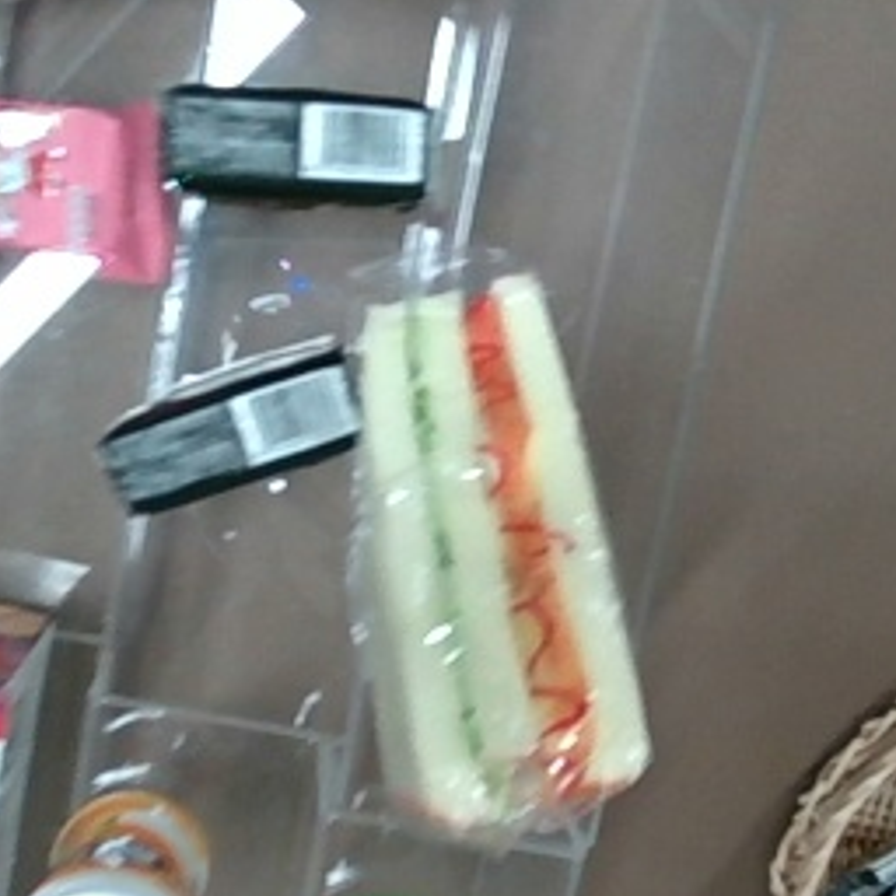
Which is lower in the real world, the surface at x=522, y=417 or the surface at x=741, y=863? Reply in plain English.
Of the surface at x=522, y=417 and the surface at x=741, y=863, the surface at x=741, y=863 is lower.
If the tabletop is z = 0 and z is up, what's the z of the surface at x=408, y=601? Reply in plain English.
The surface at x=408, y=601 is 0.221 m above the tabletop.
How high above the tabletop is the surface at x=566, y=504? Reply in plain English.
Measured up from the tabletop, the surface at x=566, y=504 is at 0.208 m.
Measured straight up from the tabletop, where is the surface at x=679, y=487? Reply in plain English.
Measured up from the tabletop, the surface at x=679, y=487 is at 0.000 m.
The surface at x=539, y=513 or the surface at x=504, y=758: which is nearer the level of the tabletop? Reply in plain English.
Of the surface at x=539, y=513 and the surface at x=504, y=758, the surface at x=539, y=513 is lower.
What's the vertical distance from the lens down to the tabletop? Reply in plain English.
The lens's height over the tabletop is 0.523 m.
